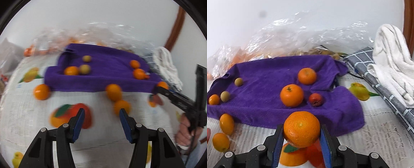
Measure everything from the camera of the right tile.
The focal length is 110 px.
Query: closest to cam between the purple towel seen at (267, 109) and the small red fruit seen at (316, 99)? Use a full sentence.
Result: Measured from the camera, the closer of the purple towel seen at (267, 109) and the small red fruit seen at (316, 99) is the purple towel.
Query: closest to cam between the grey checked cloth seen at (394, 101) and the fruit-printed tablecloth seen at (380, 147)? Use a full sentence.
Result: Measured from the camera, the closer of the grey checked cloth seen at (394, 101) and the fruit-printed tablecloth seen at (380, 147) is the fruit-printed tablecloth.
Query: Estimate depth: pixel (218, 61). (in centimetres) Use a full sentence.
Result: From the lens, pixel (218, 61) is about 31.8 centimetres away.
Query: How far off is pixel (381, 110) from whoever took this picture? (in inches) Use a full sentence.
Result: Pixel (381, 110) lies at roughly 7.2 inches from the camera.
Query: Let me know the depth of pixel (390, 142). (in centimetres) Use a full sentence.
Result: Seen from the camera, pixel (390, 142) lies at a depth of 12.6 centimetres.
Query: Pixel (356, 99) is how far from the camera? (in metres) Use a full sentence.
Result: Along the camera's viewing axis, pixel (356, 99) is 0.164 metres out.
